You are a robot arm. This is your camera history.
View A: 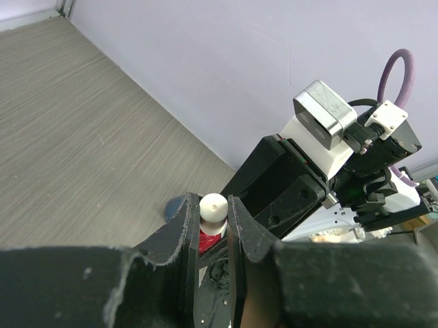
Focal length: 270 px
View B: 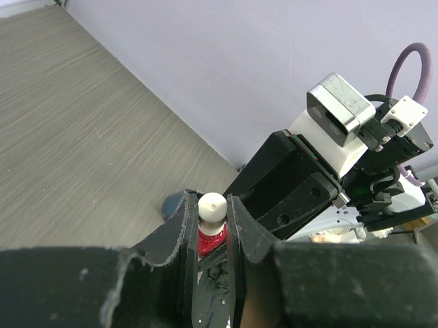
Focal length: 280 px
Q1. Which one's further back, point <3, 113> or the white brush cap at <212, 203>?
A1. point <3, 113>

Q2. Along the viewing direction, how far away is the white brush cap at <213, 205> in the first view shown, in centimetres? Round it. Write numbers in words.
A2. thirteen centimetres

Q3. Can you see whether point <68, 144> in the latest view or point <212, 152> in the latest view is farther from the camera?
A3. point <212, 152> in the latest view

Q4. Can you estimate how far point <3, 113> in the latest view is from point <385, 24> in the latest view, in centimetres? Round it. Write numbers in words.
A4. seventy-eight centimetres

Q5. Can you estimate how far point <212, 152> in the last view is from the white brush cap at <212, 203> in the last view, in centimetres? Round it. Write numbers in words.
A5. seventy-two centimetres

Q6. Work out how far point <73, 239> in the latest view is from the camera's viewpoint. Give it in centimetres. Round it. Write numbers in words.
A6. fifty centimetres

